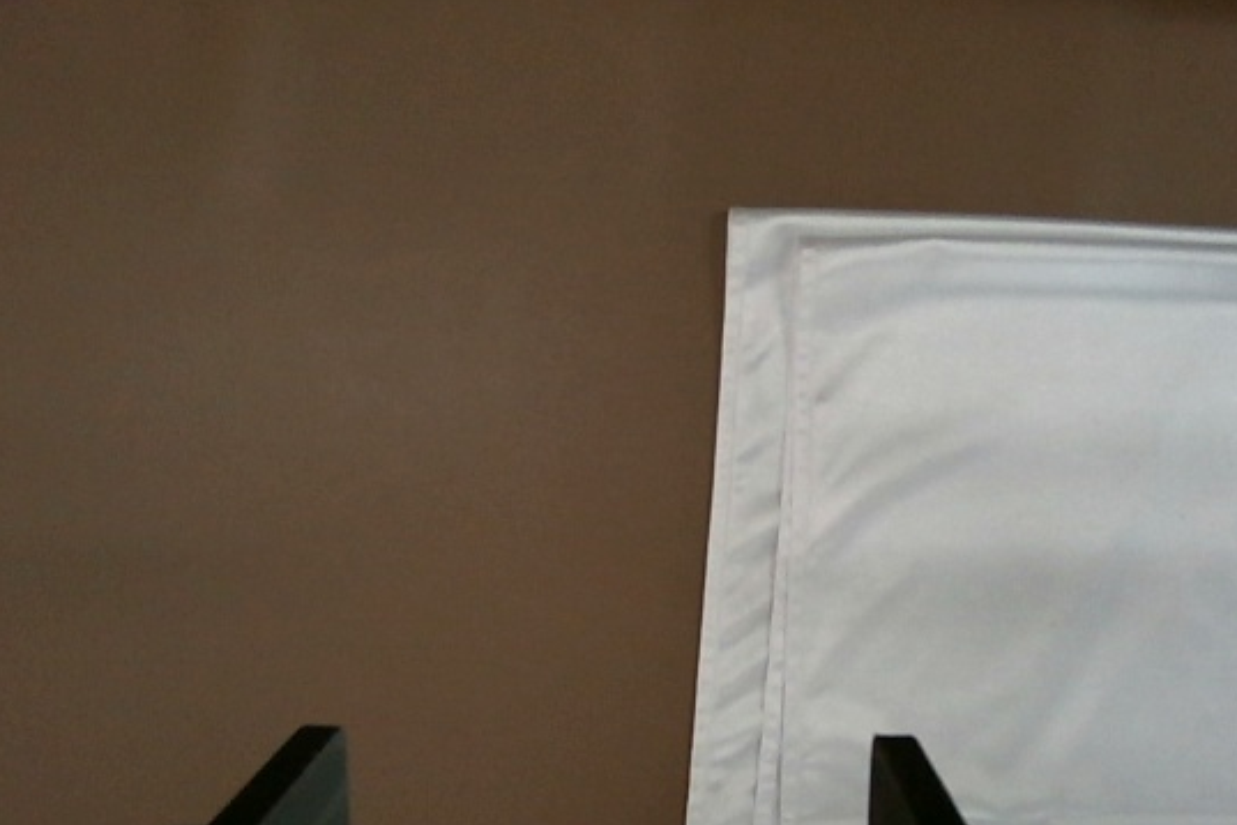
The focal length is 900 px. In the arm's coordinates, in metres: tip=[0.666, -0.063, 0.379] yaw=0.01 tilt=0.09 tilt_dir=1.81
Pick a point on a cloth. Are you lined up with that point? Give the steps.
Cloth: at (1056, 480)
Spot straight below the gripper: (663, 539)
Offset right in the image ~ 0.238 m
Offset up in the image ~ 0.032 m
Image right, in the arm's axes = (cos(yaw), sin(yaw)) = (cos(0.01), sin(0.01)) = (1.000, 0.010)
Image up, in the arm's axes = (-sin(yaw), cos(yaw)) = (-0.010, 1.000)
Move = offset right * image right + offset up * image up = 0.238 * (1.000, 0.010) + 0.032 * (-0.010, 1.000) = (0.238, 0.034) m
New position = tip + move = (0.666, -0.063) + (0.238, 0.034) = (0.904, -0.029) m
Length of the move = sqrt(0.238**2 + 0.034**2) = 0.240 m
Lined up (within 0.02 m)? 0.240 >= 0.02, so no
